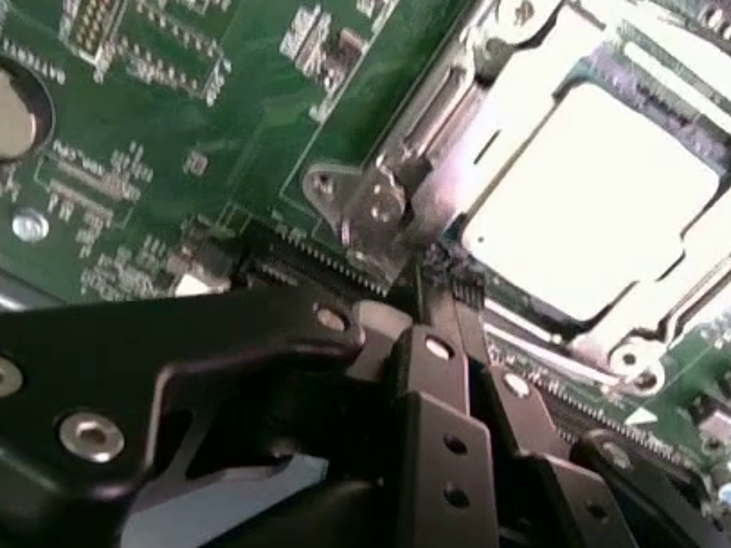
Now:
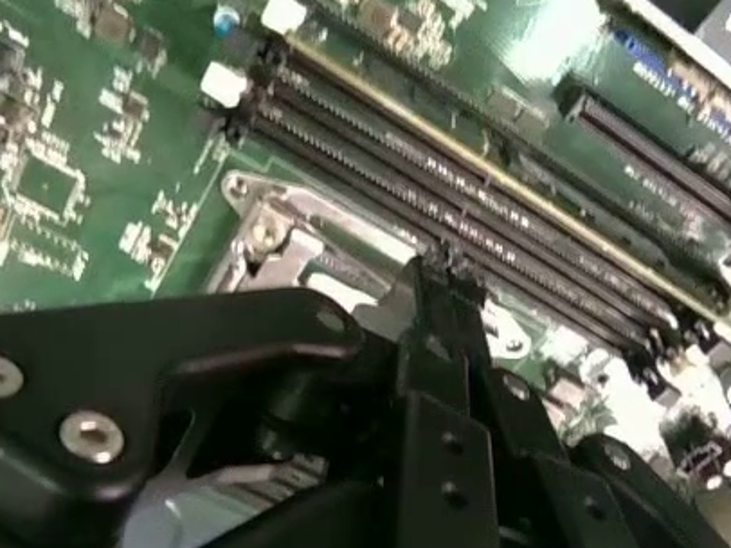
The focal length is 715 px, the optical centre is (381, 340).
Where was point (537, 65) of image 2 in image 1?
out of view
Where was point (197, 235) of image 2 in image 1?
[398, 29]
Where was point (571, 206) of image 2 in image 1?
out of view
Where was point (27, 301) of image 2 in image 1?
[133, 145]
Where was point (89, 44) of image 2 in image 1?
out of view
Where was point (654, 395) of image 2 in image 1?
out of view
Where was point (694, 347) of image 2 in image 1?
out of view
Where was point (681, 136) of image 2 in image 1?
out of view
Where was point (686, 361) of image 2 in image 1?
out of view
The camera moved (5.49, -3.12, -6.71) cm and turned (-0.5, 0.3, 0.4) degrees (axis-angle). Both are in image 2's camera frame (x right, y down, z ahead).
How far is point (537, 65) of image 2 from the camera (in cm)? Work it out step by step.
Same point in image 1: out of view, so can't triangulate
Estimated depth ≈ 17.2 cm
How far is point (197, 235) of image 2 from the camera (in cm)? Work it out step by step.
Same point in image 1: (398, 29)
Lens distortion: small
Without the rotation = (398, 29) rotated by (0.5, -0.3, -0.4) degrees = (392, 21)
Shift in y = 21 − 235 = -214 px
Pixels from centre = 21 − 340 = -319 px
Depth = (focal length × move down − pixels from centre × move ahead) ÷ shift = (715 × (-3.12) − (-319) × (-6.71)) ÷ (-214) = (-2230.8 − 2140.49) ÷ (-214) = -4371.29 ÷ (-214) = 20.4 cm
